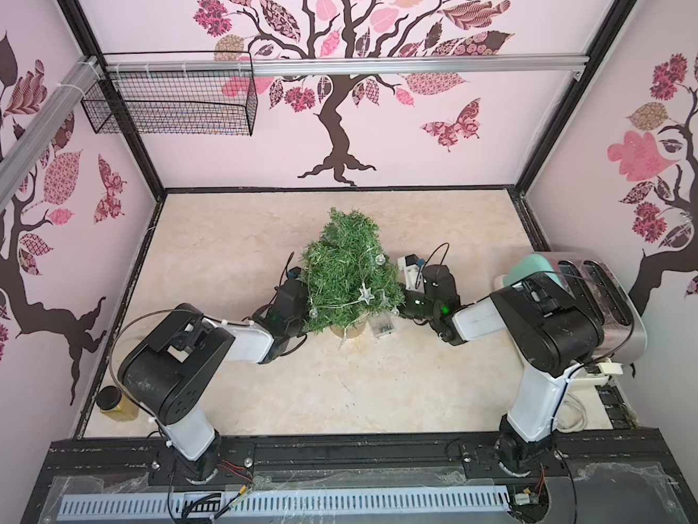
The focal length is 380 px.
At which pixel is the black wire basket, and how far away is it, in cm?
(225, 103), 82.9 cm
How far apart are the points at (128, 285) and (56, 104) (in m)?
0.511
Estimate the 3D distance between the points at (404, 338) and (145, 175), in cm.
90.1
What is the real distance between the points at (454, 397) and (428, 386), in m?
0.058
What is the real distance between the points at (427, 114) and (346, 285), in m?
0.635
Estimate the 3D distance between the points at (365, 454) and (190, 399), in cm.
45.1
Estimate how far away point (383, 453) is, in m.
0.772
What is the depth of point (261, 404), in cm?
82.6
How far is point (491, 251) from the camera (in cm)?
108.7
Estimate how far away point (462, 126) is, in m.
1.138
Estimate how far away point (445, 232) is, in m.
1.132
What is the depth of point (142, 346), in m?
0.490
